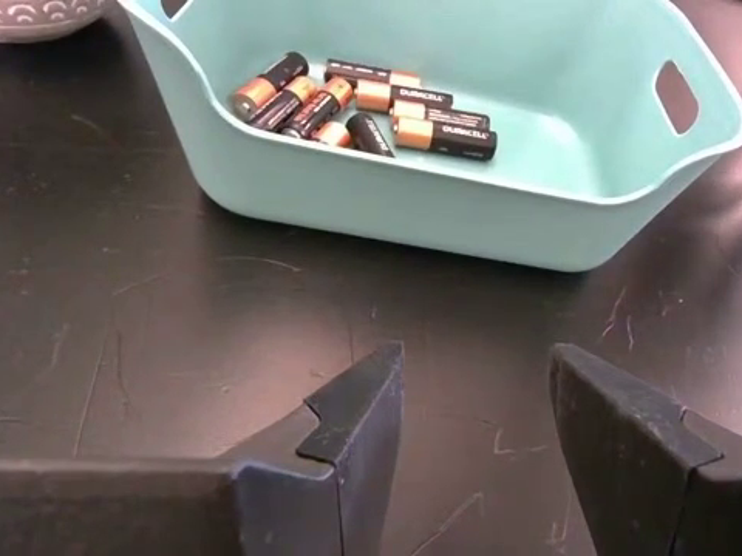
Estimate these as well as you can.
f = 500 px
To get farther from the copper-topped battery at pixel <379, 94>, which way should the gripper slide sideways in the camera's view, left or right?
right
Would pulling the teal tray at pixel <547, 64> to the right bring it closer to the centre of the photo?
no
The teal tray at pixel <547, 64> gets reached by a sideways scan starting at the image centre if the scan goes which way, left or right?
right
